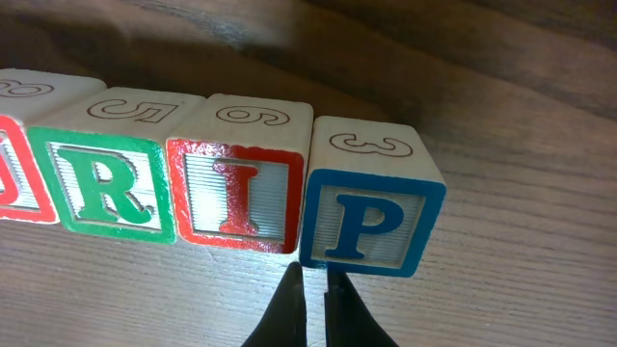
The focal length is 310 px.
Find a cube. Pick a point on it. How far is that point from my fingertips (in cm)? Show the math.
Where the fingertips would meet: at (304, 286), depth ≈ 9.5 cm
Cube: at (376, 186), depth ≈ 6.6 cm
Ahead = object depth − fingertip depth = 6.6 − 9.5 = -2.9 cm
Right of the fingertips ≈ 1.5 cm
Down from the fingertips ≈ -3.2 cm
Total distance = √(ahead² + right² + down²) = √((-2.9)² + 1.5² + (-3.2)²) = 4.6 cm
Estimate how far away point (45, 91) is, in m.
0.08
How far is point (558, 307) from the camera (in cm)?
12.4
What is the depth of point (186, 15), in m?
0.08
